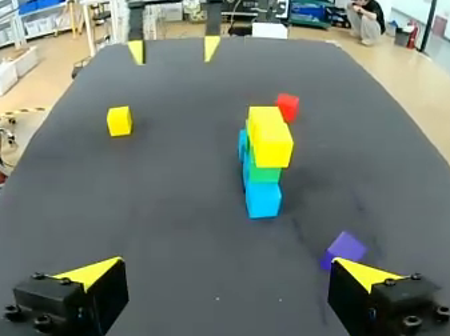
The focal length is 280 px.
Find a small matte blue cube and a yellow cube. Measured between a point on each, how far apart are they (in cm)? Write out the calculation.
Small matte blue cube: at (263, 196), depth ≈ 27.6 cm
Yellow cube: at (270, 134), depth ≈ 25.1 cm
Difference in the image plane ≈ 5.9 cm
Depth difference = 27.6 - 25.1 = 2.5 cm
Total distance = sqrt(difference in the image plane^2 + depth difference^2) = sqrt(5.9^2 + 2.5^2) = 6.4 cm
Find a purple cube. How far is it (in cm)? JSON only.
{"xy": [346, 247], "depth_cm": 23.2}
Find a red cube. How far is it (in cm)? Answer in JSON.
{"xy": [287, 103], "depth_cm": 41.3}
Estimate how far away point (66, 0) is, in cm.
307.9
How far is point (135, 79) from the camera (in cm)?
52.1
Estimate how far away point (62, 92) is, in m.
2.020
